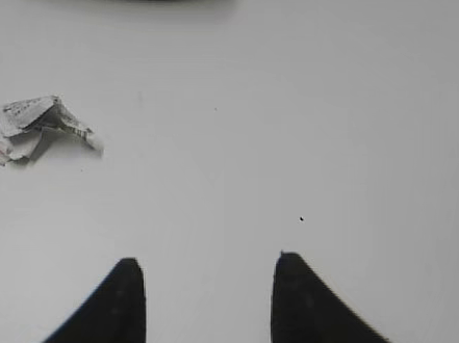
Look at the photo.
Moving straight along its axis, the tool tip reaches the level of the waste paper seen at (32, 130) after 25.4 centimetres.
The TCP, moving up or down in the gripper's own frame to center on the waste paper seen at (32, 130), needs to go 4.0 centimetres down.
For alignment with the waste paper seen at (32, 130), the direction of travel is left.
